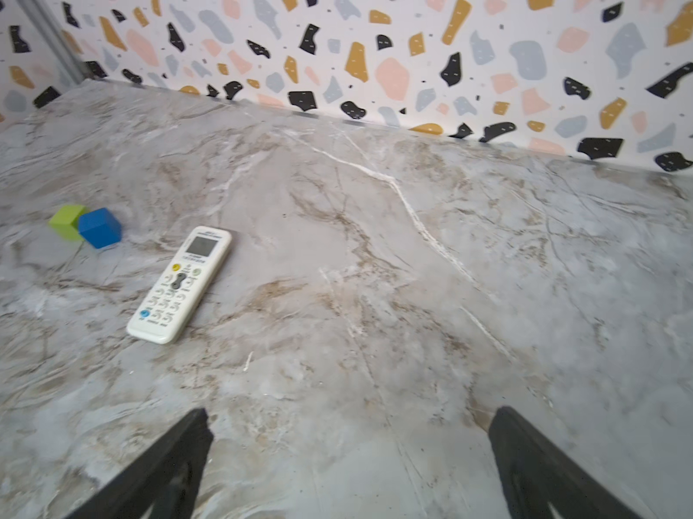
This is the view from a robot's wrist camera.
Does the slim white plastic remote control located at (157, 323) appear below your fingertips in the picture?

No.

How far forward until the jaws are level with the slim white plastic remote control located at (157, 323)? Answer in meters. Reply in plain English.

Looking down the gripper's axis, the fingertips are behind the slim white plastic remote control located at (157, 323) by 0.166 m.

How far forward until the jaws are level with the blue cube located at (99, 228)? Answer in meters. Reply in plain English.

Looking down the gripper's axis, the fingertips are behind the blue cube located at (99, 228) by 0.268 m.

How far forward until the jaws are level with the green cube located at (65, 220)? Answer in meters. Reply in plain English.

Looking down the gripper's axis, the fingertips are behind the green cube located at (65, 220) by 0.276 m.

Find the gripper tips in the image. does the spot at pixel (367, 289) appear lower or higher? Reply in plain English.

The spot at pixel (367, 289) is higher in the image.

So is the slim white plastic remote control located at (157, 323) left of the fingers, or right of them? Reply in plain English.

To grasp the slim white plastic remote control located at (157, 323), the jaws have to slide left.

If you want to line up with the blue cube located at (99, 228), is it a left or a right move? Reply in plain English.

With respect to the fingers, the blue cube located at (99, 228) is located on the left.

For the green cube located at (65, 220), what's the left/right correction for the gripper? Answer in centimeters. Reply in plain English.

The sideways correction needed to align the end effector with the green cube located at (65, 220) is 34.2 cm to the left.

